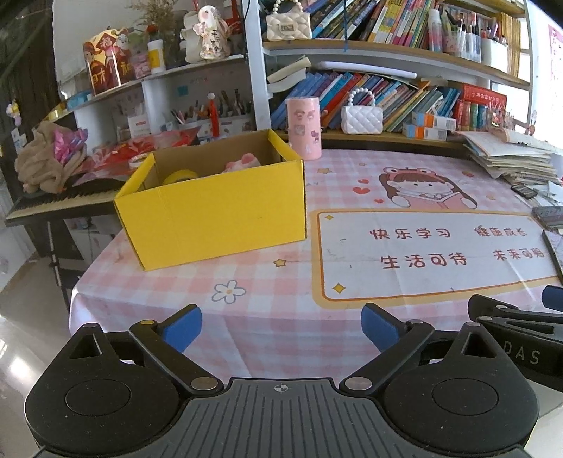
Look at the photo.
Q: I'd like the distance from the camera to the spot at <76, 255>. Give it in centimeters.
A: Approximately 157.6 cm.
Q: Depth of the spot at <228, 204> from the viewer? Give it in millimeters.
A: Approximately 318 mm.
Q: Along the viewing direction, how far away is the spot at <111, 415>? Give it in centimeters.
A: Approximately 4.1 cm.
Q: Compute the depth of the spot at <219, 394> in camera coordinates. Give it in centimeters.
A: Approximately 5.7 cm.
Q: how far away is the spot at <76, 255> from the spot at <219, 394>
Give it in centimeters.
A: Approximately 219.7 cm.
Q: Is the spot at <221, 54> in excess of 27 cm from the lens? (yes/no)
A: Yes.
